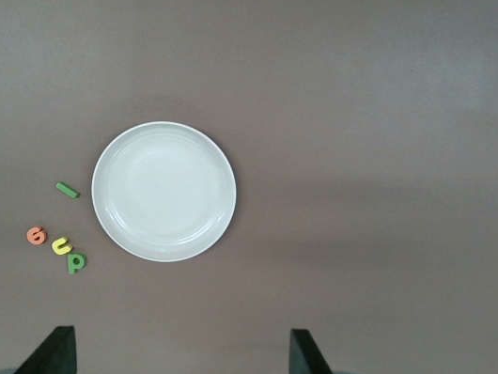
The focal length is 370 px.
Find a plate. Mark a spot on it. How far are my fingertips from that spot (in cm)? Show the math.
Where the fingertips would meet: pixel (186, 336), depth ≈ 16.4 cm
Plate: pixel (164, 191), depth ≈ 52.0 cm
Forward = object depth - fingertip depth = 52.0 - 16.4 = 35.6 cm
Right of the fingertips ≈ -5.4 cm
Down from the fingertips ≈ -7.9 cm
Straight-line distance = √(forward² + right² + down²) = √(35.6² + (-5.4)² + (-7.9)²) = 36.9 cm
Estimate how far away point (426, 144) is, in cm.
51.1
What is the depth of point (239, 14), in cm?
46.6
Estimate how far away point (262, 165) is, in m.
0.517
